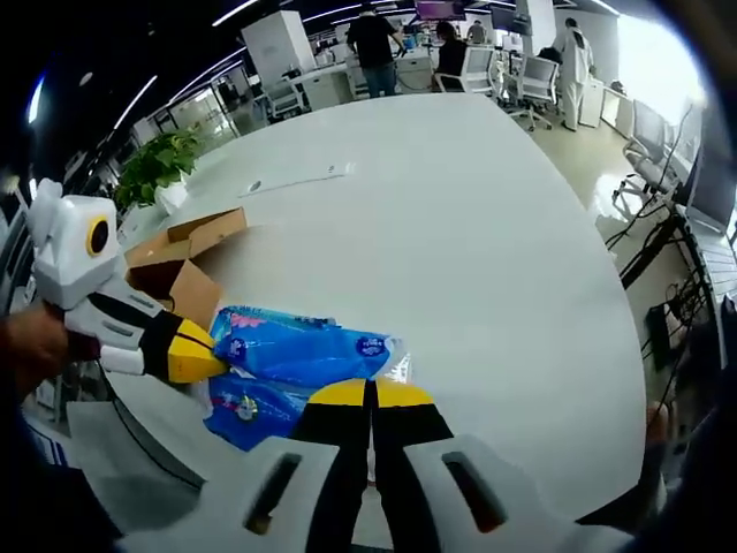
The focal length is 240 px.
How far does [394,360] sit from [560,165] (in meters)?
2.37

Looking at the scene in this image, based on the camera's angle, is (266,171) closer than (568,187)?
No

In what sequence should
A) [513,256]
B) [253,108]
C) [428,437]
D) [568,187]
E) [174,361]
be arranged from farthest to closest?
[253,108]
[568,187]
[513,256]
[174,361]
[428,437]

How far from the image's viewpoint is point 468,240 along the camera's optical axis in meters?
0.30

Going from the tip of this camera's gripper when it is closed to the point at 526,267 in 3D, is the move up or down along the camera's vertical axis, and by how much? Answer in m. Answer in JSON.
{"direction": "up", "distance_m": 0.061}

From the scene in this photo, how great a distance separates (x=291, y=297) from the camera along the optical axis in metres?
0.31

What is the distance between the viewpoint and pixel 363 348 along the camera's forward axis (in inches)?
4.80

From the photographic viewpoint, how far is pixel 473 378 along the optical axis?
204 millimetres

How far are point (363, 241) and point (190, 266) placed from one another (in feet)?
0.85

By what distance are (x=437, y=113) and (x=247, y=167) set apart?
2.009ft

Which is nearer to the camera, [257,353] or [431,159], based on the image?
[257,353]

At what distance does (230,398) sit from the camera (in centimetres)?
12.4

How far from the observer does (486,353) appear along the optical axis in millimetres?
214

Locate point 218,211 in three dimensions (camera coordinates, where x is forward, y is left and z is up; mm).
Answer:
(525, 390, 157)

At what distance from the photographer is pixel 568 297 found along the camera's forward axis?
218 millimetres

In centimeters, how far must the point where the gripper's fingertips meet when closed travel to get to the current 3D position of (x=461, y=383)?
12.0

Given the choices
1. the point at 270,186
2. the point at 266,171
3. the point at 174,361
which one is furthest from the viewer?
the point at 266,171

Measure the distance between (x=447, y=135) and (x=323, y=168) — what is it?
305 mm

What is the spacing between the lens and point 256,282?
341 millimetres

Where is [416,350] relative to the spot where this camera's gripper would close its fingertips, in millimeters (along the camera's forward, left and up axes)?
(107, -36, -25)

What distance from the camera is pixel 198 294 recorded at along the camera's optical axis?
0.973 feet

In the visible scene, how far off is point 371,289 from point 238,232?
0.32m

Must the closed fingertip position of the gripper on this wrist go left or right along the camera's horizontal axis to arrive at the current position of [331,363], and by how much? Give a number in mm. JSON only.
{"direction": "left", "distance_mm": 31}

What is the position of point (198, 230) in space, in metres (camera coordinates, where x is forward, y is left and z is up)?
(0.288, 0.250, 0.061)

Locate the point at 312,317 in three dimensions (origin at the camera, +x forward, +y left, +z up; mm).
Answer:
(285, 69, -55)

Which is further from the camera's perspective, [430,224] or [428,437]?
[430,224]

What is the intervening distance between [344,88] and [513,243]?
3.25 metres
